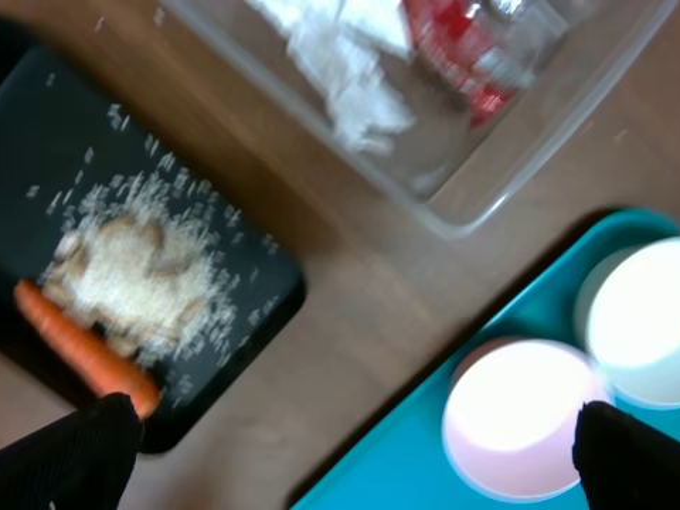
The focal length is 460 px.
To nudge the cup with the gripper, which way should the gripper head, right or left, from the camera's view?
right
If the camera photo were rotated 360 degrees, which side of the carrot would the cup appear on: right or left?
right
Suppose a hand presses on the camera-view left side of the carrot and shoves it sideways; will the carrot go toward the gripper or away from the gripper?
toward the gripper
